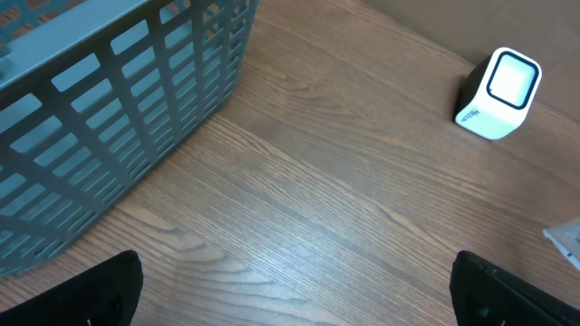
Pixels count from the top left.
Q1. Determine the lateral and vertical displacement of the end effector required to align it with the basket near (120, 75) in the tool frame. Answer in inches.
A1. Aligning the claw with the basket near (120, 75) in the gripper's frame takes 4.3 in to the left and 1.6 in up.

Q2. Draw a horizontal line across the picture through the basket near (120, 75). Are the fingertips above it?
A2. No.

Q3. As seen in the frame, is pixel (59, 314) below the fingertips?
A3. Yes.

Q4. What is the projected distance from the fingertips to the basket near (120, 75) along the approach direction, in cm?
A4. 12.1 cm forward.

